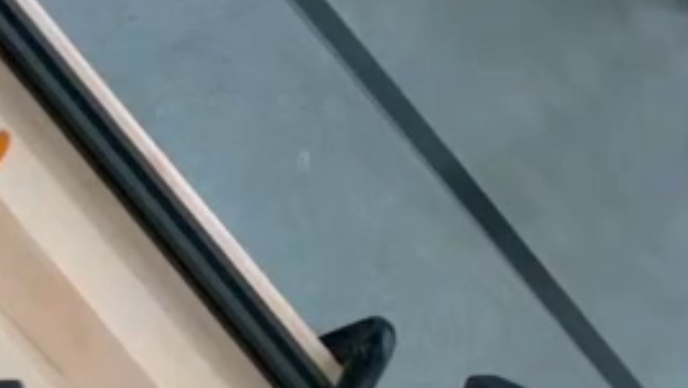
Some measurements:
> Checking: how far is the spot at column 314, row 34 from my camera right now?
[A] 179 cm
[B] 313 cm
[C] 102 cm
A
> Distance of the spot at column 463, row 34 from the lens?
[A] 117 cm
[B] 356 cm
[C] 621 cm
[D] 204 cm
D
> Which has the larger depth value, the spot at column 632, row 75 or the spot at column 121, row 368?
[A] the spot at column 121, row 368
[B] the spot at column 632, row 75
B
